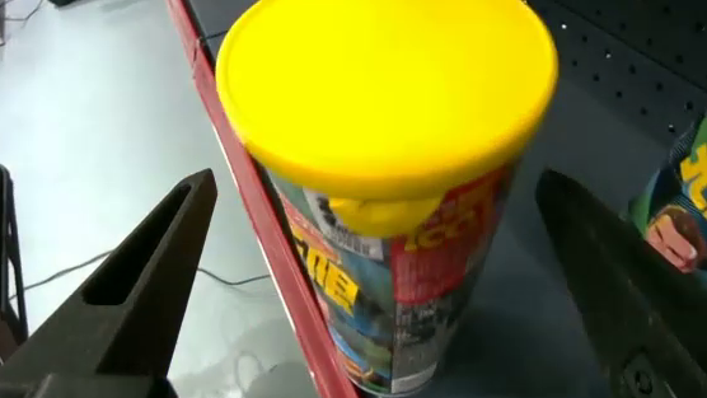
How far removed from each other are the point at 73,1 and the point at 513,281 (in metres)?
2.892

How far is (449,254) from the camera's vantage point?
10.5cm

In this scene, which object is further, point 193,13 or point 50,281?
point 50,281

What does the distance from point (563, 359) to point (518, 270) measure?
0.059 metres

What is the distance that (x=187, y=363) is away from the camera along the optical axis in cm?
116.9

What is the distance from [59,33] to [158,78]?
0.811m

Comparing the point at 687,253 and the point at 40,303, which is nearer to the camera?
the point at 687,253

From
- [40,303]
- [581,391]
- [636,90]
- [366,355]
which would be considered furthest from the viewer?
[40,303]

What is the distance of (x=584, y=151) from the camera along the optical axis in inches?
13.11

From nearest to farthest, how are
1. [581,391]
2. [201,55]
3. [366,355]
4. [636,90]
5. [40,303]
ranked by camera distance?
[366,355], [581,391], [636,90], [201,55], [40,303]

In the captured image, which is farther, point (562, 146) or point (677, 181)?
point (562, 146)

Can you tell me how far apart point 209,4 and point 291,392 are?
3.031 feet

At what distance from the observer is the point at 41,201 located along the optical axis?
1551mm

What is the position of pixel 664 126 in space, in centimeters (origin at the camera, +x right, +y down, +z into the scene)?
(23.6, -5.5, 32.5)

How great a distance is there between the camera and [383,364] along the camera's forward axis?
17.2 cm

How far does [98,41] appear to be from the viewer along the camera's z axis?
2.093 m

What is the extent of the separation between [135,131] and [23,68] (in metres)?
0.910

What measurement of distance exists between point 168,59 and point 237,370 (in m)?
1.495

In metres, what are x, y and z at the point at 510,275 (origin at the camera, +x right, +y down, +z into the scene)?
(0.102, 0.050, 0.275)

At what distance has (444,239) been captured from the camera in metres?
0.097

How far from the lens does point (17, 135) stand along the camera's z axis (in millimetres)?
1773

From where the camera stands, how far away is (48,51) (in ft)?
6.852

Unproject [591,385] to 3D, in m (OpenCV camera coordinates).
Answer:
(0.129, 0.102, 0.231)
